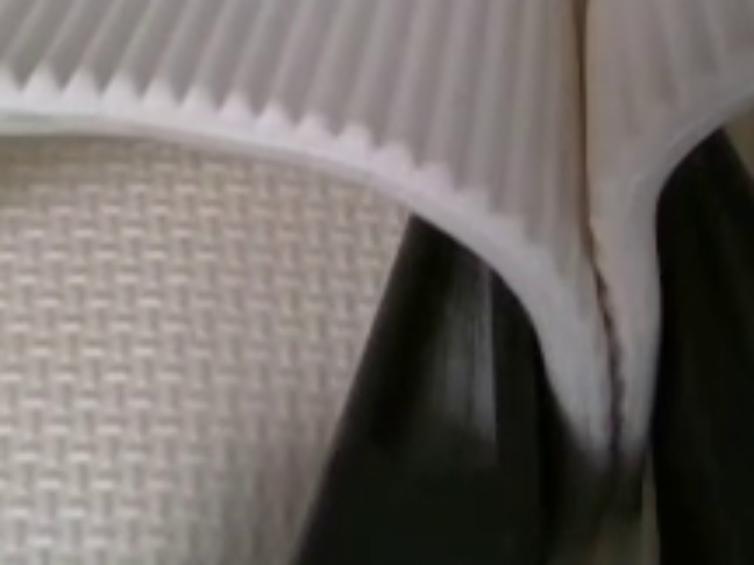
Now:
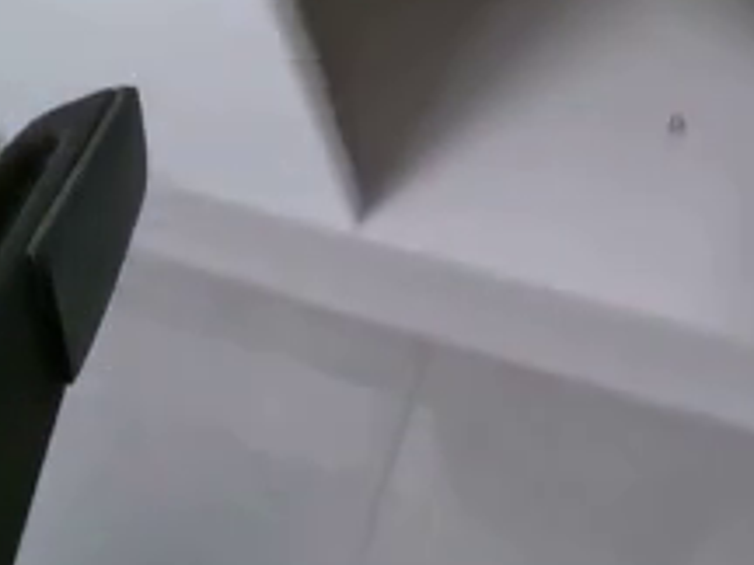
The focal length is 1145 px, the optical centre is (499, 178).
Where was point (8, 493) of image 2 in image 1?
on the gripper
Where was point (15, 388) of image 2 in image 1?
on the gripper
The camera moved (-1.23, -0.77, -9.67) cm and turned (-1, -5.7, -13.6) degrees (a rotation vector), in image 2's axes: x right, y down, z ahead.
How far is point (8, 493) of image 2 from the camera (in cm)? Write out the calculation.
Match in image 1: it moves with the camera, so can't triangulate
Depth by eye ~ 9.6 cm
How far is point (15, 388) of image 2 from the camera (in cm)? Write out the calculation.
Match in image 1: it moves with the camera, so can't triangulate
Depth by eye ~ 9.7 cm
